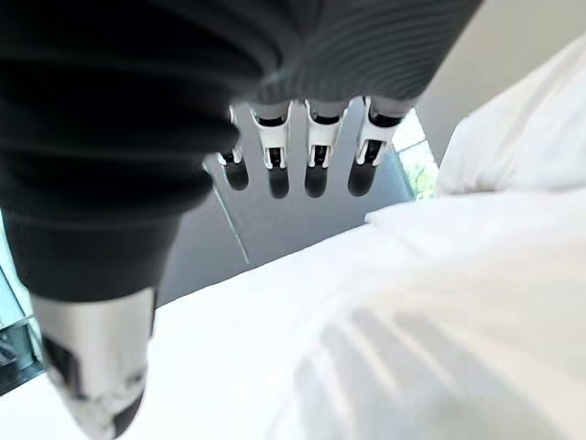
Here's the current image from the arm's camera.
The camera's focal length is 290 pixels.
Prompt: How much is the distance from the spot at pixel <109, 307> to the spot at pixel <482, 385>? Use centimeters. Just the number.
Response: 14.0

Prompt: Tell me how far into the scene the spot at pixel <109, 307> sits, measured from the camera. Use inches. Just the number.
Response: 2.4

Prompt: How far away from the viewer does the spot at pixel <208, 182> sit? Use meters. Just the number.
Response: 0.064

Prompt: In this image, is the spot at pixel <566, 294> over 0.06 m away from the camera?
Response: yes

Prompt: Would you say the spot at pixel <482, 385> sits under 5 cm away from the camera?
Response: no

